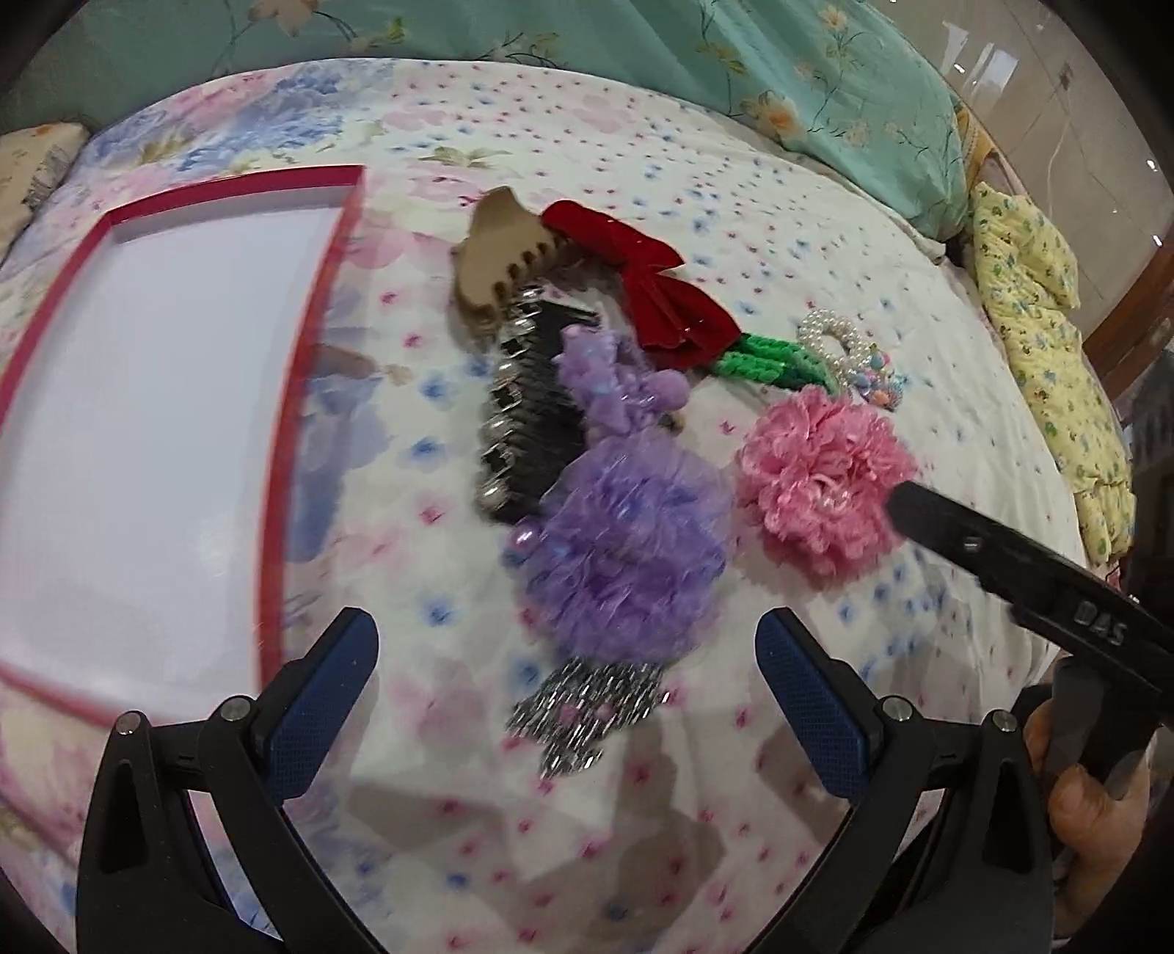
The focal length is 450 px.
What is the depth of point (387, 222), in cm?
22.0
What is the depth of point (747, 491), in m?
0.189
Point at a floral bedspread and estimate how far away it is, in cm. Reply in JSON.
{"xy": [682, 839], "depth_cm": 12.4}
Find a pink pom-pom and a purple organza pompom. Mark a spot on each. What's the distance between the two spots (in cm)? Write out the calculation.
Pink pom-pom: at (821, 461), depth ≈ 16.9 cm
Purple organza pompom: at (625, 551), depth ≈ 14.0 cm
Difference in the image plane ≈ 9.4 cm
Depth difference = 16.9 − 14.0 = 2.9 cm
Straight-line distance = √(difference in the image plane² + depth difference²) = √(9.4² + 2.9²) = 9.8 cm
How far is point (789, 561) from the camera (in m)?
0.181
